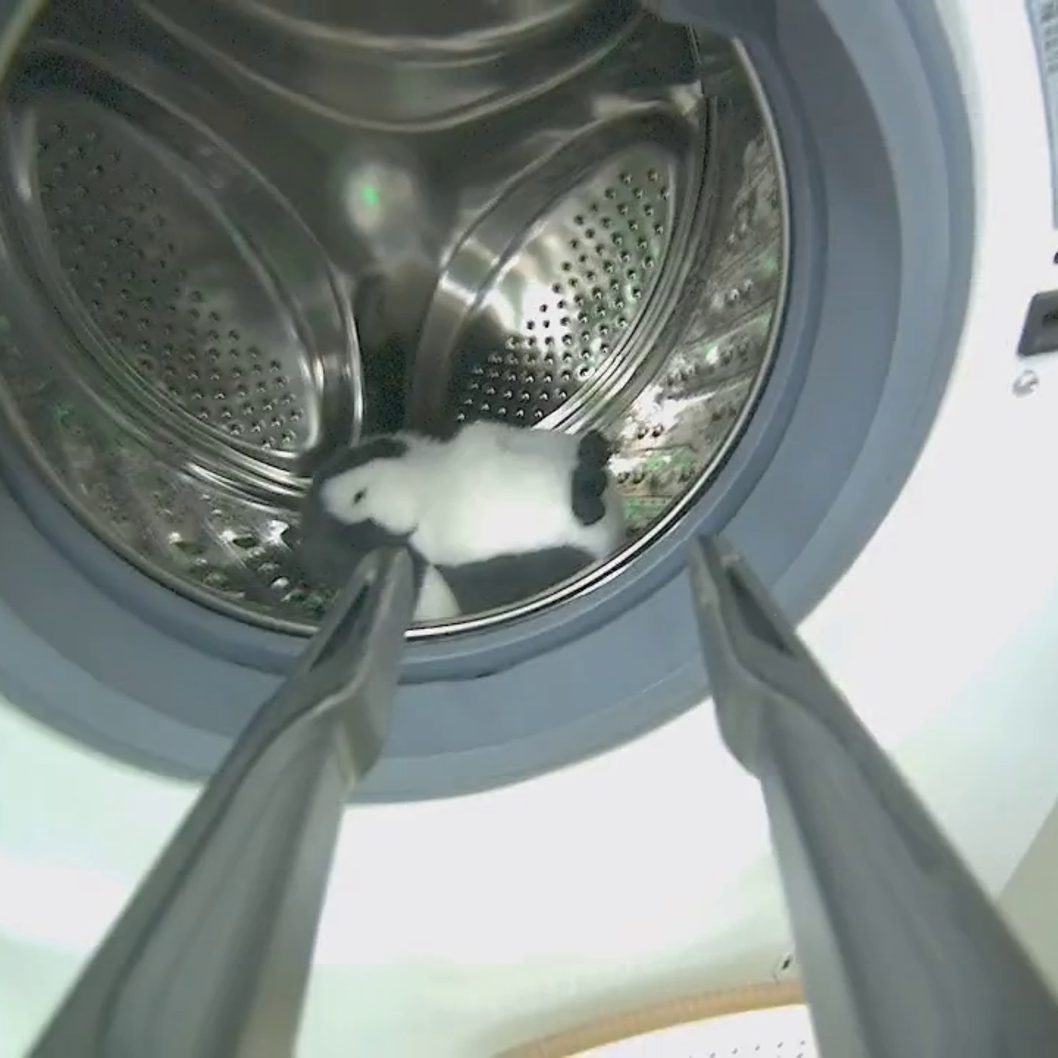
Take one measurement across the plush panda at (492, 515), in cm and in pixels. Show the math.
Actual size ≈ 20.4 cm
Edge pixels: (300, 543), (618, 498)
Size in the image = √((618 − 300)² + (543 − 498)²) = 321 px
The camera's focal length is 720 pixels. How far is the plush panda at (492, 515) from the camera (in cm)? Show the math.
Depth = focal length × actual size / size in the image = 720 × 20.4 / 321 = 45.8 cm
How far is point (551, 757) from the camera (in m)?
0.31
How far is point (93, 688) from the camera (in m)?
0.23
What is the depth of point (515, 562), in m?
0.43
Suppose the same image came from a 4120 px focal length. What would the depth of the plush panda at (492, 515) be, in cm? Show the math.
Depth = focal length × actual size / size in the image = 4120 × 20.4 / 321 = 261.8 cm
